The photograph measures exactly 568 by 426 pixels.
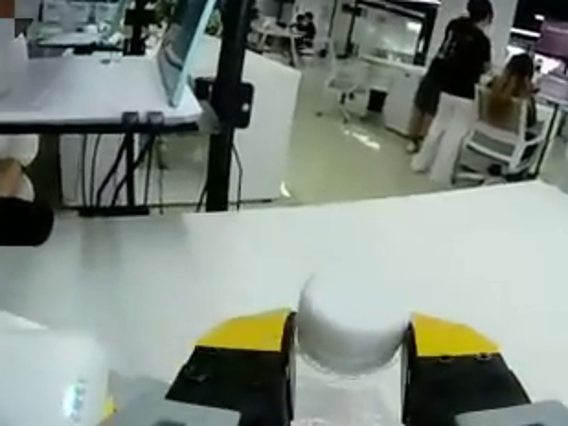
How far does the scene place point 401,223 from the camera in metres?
0.545

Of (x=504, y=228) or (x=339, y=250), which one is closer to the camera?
(x=339, y=250)

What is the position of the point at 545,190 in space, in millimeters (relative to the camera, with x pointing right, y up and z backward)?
(618, 34, -777)

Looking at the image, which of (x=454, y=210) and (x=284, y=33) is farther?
(x=284, y=33)

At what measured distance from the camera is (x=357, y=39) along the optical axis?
14.602 ft

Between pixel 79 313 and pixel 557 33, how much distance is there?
148.52 inches

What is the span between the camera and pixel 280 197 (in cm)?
225.3

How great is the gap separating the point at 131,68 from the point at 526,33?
493.6 cm

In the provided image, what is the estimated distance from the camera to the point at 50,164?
6.113 feet

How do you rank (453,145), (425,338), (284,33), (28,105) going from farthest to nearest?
(284,33)
(453,145)
(28,105)
(425,338)

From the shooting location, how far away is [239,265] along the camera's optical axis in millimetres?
407

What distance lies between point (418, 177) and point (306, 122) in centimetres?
139.4

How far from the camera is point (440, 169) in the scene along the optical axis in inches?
113.61

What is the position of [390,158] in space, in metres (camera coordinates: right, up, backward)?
(0.922, 0.463, -3.250)

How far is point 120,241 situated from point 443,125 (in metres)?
2.846

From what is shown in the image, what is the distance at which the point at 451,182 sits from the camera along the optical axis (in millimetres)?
2854

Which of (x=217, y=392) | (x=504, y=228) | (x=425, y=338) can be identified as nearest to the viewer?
(x=217, y=392)

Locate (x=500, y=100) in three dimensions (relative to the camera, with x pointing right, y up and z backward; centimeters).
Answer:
(150.8, 75.9, -232.0)

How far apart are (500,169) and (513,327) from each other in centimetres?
262.2

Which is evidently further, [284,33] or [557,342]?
[284,33]

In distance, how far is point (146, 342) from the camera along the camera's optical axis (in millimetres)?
289

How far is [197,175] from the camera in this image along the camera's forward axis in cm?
235.7

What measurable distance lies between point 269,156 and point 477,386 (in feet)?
6.505
